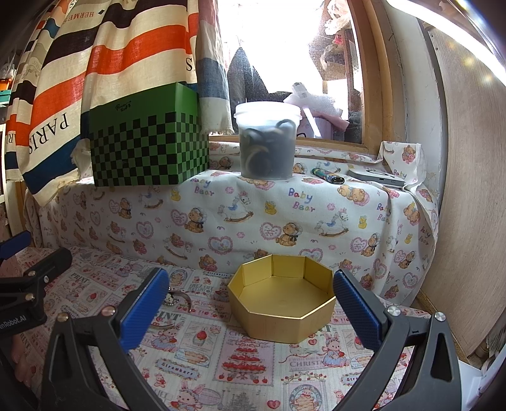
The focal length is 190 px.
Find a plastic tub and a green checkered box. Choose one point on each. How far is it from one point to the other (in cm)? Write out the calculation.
Plastic tub: at (268, 126), depth ≈ 22.9 cm
Green checkered box: at (146, 139), depth ≈ 21.0 cm
Offset in the image plane ≈ 15.7 cm
Depth offset = 22.9 - 21.0 = 1.9 cm
Straight-line distance = √(offset in the image plane² + depth offset²) = √(15.7² + 1.9²) = 15.8 cm
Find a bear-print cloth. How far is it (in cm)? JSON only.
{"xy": [220, 220], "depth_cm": 26.4}
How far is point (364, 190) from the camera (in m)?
0.228
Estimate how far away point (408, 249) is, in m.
0.244
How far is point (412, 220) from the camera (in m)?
0.224
